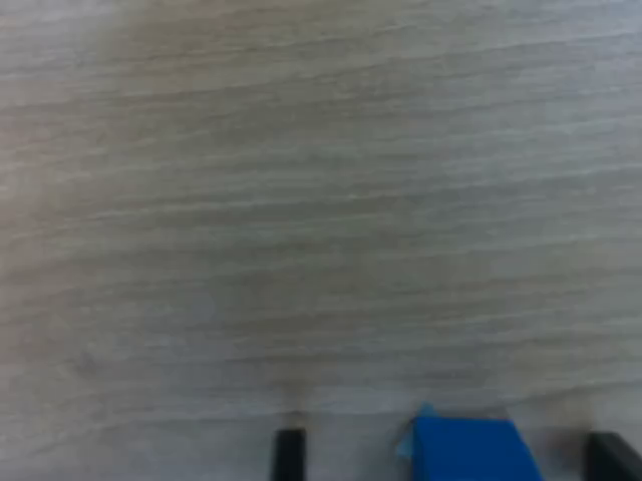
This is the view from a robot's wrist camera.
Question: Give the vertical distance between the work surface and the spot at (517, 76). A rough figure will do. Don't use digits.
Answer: Zero centimetres.

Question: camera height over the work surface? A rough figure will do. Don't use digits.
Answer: Fourteen centimetres.

